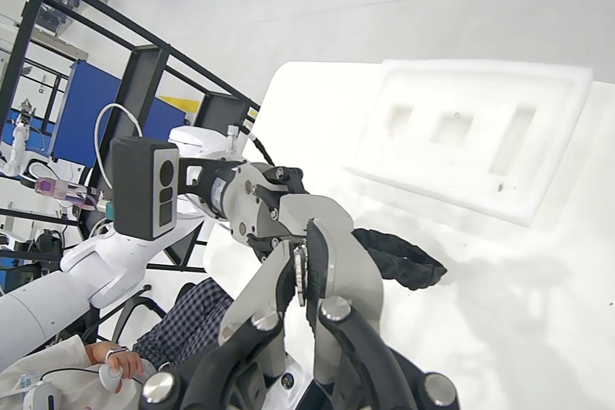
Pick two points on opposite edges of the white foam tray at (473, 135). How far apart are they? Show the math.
True size: about 21.0 cm
Edges: (444, 201), (487, 60)
Size in the image = sqrt((487 - 444)^2 + (201 - 60)^2) = 147 px
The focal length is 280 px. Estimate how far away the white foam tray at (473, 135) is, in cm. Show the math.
Distance = focal length * true size / size in the image = 280 * 21.0 / 147 = 40.0 cm
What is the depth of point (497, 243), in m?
0.379
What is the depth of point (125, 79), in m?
1.035
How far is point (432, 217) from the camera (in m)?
0.439
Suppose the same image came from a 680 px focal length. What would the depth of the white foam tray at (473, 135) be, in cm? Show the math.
Distance = focal length * true size / size in the image = 680 * 21.0 / 147 = 97.1 cm
